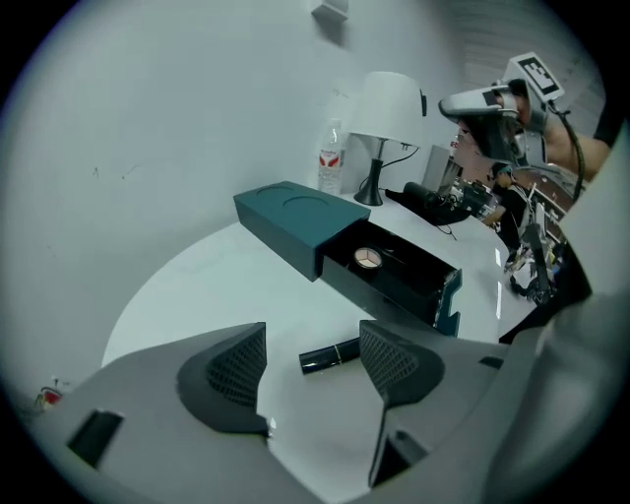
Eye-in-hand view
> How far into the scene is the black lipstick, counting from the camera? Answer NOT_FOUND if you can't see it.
12.6 cm.
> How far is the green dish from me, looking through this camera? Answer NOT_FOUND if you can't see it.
NOT_FOUND
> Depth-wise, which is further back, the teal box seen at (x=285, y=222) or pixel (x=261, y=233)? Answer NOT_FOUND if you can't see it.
Pixel (x=261, y=233).
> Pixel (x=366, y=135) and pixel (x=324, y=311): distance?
37.7 cm.
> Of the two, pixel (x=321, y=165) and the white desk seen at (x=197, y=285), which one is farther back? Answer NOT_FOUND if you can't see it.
Pixel (x=321, y=165).
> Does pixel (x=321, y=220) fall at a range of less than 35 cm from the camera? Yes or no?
Yes.
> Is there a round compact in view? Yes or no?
Yes.
